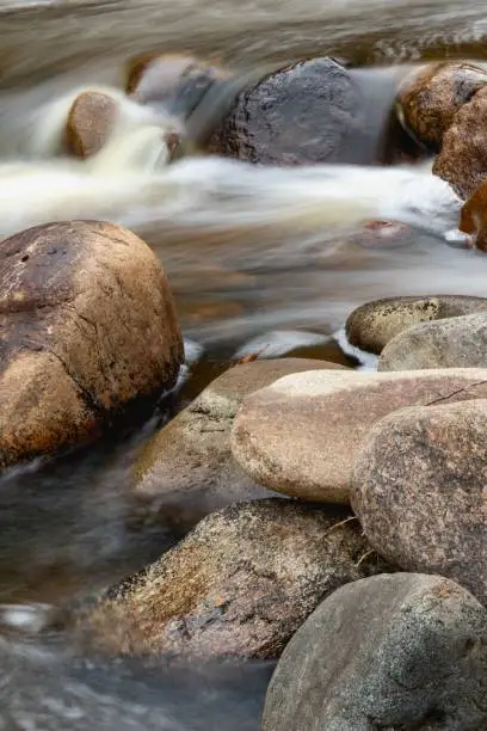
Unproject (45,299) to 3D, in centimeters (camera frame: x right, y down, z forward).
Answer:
(-91, -30, 485)

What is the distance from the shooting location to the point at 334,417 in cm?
375

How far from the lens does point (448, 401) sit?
372 cm

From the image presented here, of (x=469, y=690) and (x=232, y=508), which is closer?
(x=469, y=690)

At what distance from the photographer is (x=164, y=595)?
359 cm

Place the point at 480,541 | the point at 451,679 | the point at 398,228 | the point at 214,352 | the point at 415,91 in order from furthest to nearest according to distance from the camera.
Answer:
the point at 415,91
the point at 398,228
the point at 214,352
the point at 480,541
the point at 451,679

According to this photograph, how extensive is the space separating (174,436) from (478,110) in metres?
4.78

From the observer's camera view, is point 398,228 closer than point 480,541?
No

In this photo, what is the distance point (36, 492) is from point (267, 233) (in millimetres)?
4225

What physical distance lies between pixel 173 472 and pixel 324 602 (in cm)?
156

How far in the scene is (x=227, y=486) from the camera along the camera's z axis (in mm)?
4309

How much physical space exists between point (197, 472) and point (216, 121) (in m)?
6.49

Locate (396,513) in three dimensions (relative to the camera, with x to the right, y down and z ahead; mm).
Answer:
(457, 439, 3137)

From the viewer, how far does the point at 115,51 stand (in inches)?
477

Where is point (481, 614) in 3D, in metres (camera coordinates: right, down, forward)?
(0.58, 0.61, 2.57)

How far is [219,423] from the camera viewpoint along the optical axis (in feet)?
15.0

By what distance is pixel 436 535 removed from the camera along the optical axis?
307 centimetres

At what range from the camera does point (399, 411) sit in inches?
128

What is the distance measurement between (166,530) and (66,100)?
763 cm

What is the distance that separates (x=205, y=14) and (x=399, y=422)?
1138 cm

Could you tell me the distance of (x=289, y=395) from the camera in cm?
386

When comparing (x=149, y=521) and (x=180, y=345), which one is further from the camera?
(x=180, y=345)

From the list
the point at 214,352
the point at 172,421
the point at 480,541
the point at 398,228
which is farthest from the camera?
the point at 398,228
